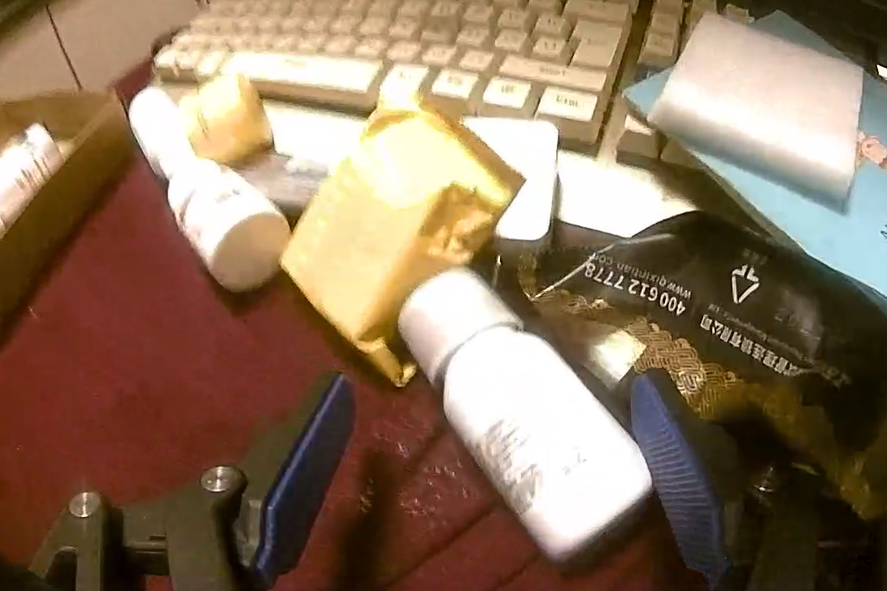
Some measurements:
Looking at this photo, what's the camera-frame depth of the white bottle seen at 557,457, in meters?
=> Roughly 0.102m from the viewpoint.
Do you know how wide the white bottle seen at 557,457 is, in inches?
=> 1.2in
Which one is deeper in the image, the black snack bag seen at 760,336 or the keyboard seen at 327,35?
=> The keyboard is further.
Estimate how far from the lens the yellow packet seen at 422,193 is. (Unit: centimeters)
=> I'd say 13.8cm.
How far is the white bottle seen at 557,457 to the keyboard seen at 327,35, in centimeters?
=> Looks like 23.9cm.
